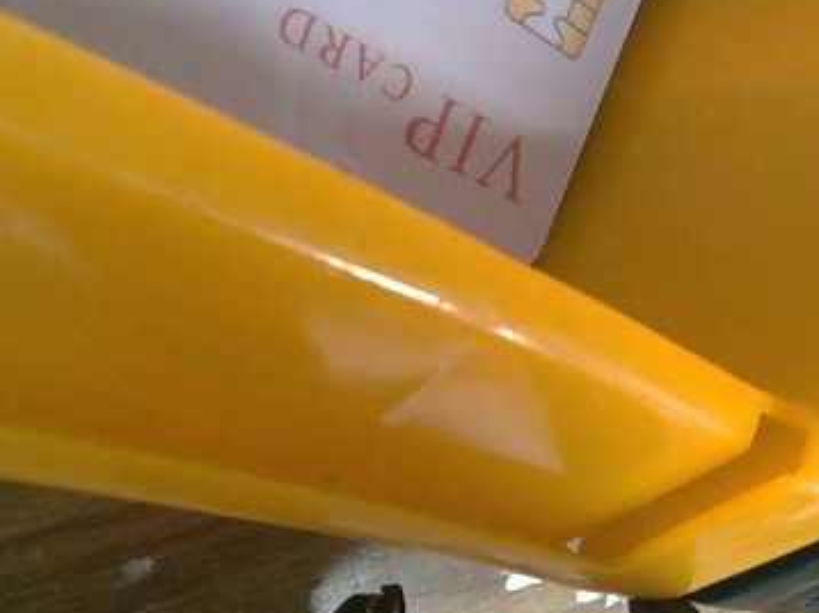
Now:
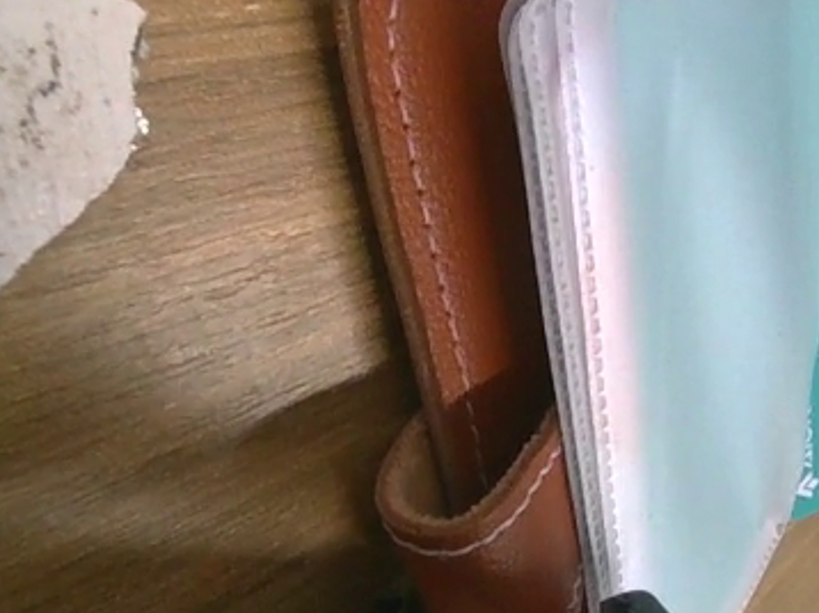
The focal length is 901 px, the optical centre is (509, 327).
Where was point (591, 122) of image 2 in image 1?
out of view
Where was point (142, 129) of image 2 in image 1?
out of view
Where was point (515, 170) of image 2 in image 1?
out of view
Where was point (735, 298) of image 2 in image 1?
out of view
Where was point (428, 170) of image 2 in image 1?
out of view
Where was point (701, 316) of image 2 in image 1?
out of view
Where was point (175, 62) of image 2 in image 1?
out of view
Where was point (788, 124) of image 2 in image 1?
out of view
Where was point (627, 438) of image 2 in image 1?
out of view
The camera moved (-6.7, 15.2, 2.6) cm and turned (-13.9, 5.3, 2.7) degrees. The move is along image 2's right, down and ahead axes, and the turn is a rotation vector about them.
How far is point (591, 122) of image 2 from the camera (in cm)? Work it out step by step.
Same point in image 1: out of view, so can't triangulate
Depth ≈ 7.3 cm
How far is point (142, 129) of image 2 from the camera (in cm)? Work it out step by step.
Same point in image 1: out of view, so can't triangulate
Depth ≈ 6.2 cm
